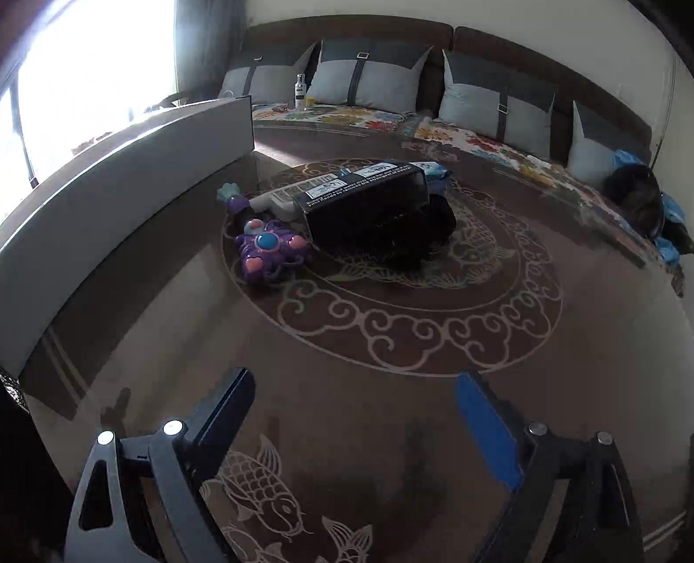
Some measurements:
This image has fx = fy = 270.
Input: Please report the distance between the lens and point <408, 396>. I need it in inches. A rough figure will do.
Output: 5 in
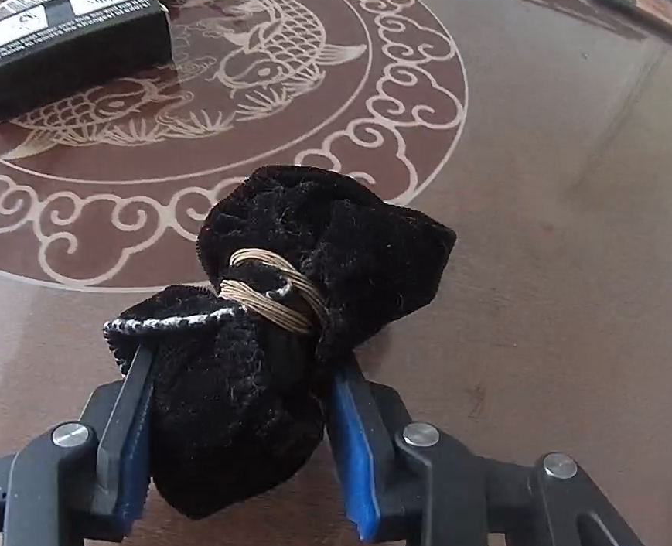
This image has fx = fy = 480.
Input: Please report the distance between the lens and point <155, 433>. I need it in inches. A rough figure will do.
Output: 4 in
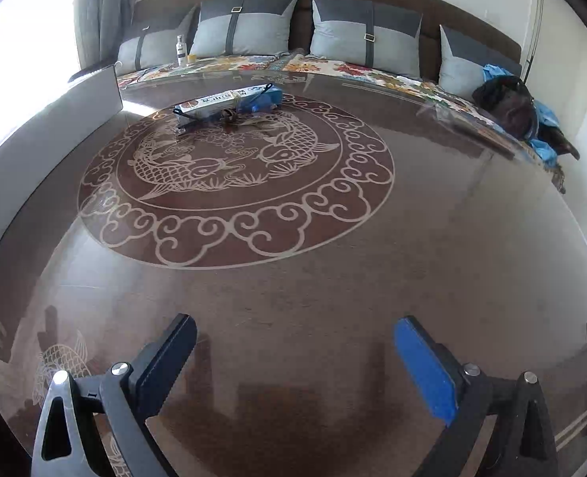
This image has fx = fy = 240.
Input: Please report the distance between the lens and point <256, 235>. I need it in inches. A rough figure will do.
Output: 6 in
